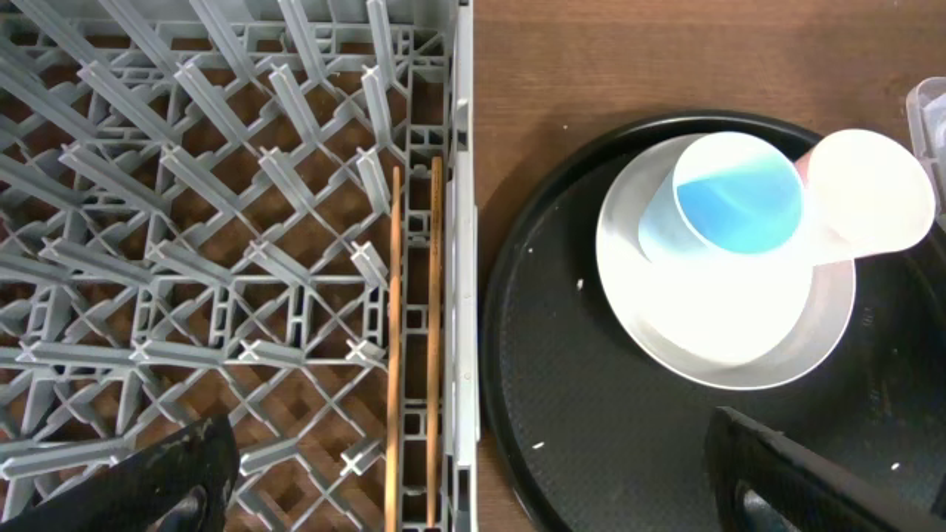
Q1. If the image were mirrored left to right before planning, on which side, left or right, would the pale round plate near (741,325) appear?
A1. left

Q2. After mirroring the image left-to-right, is the pale round plate near (741,325) on the left or right side?
A2. left

